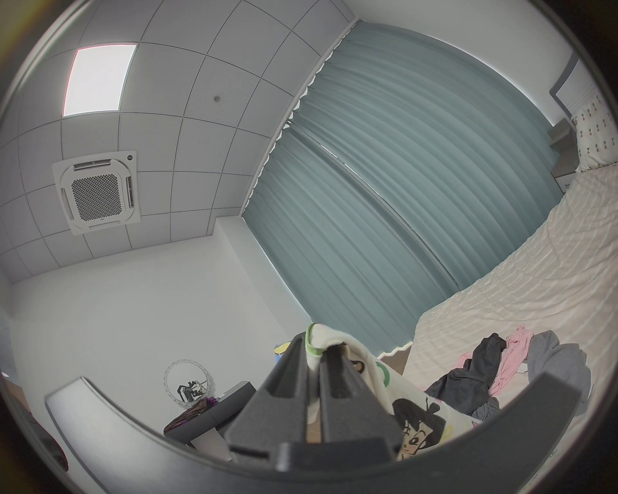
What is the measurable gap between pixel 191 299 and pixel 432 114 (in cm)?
320.3

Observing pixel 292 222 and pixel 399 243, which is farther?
pixel 292 222

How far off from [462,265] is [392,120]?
136.2cm

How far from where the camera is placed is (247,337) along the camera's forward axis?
1.90m

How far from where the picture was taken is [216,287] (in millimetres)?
2116

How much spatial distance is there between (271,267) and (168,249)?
1.61 m

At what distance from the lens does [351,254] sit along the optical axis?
167.6 centimetres

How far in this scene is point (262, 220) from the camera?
7.961ft

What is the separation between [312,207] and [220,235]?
5.115 feet

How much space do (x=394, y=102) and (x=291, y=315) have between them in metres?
2.58

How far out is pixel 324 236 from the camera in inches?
71.79

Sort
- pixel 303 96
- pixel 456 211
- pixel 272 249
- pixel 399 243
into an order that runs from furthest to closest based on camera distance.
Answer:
pixel 272 249 > pixel 303 96 > pixel 399 243 > pixel 456 211

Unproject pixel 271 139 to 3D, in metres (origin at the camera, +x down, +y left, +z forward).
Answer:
(-1.418, 0.495, 1.923)

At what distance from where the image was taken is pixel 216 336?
5.591ft

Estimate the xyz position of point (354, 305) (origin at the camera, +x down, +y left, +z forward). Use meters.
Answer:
(0.658, -0.505, 1.768)

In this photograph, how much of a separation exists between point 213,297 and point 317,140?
7.647 feet

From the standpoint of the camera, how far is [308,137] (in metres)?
1.66

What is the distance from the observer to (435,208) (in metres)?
1.12

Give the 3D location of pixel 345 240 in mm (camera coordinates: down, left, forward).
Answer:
(-67, -368, 1687)

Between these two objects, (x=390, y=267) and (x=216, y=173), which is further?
(x=216, y=173)

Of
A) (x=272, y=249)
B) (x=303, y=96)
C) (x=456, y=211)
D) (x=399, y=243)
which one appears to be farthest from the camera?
(x=272, y=249)

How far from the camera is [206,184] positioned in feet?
6.04
